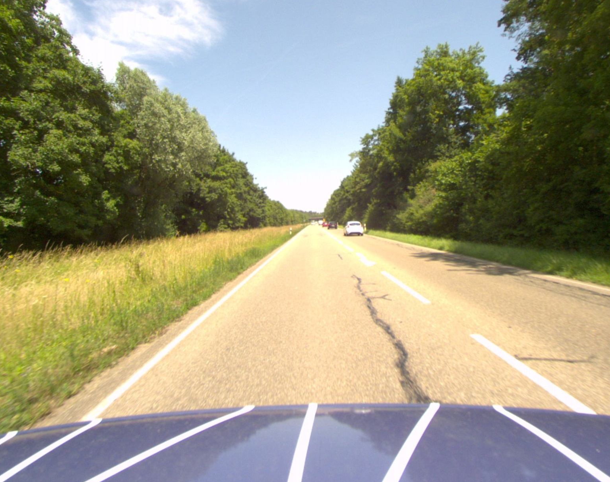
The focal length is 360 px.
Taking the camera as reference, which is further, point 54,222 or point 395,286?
point 54,222

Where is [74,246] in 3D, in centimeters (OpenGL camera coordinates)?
(-1880, -42, -3013)

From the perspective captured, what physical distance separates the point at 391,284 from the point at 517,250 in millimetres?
8554

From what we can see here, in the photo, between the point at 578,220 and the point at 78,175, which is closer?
the point at 578,220

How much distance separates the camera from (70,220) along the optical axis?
758 inches

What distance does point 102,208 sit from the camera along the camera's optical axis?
26.4m

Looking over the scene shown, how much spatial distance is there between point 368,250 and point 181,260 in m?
10.2

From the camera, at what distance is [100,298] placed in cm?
715

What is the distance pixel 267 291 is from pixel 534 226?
41.3 feet

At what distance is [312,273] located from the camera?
11.4m

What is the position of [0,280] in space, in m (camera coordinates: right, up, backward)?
(-9.97, -1.26, -12.16)

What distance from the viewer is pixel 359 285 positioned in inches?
360

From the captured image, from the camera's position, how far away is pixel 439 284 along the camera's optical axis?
29.4ft

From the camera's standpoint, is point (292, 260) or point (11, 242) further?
point (11, 242)

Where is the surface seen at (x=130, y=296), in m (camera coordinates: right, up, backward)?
(-3.72, -1.18, -7.88)

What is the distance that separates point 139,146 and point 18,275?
1832 cm

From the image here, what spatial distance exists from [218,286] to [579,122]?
1405 centimetres

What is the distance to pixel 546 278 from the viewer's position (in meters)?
9.19

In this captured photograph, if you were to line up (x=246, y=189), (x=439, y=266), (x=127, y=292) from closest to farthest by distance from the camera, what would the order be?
(x=127, y=292) → (x=439, y=266) → (x=246, y=189)

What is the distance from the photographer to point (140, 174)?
33056mm

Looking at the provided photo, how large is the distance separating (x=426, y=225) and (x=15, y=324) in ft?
89.9

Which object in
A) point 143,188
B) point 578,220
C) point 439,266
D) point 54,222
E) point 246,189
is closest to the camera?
point 439,266

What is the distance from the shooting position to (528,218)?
655 inches
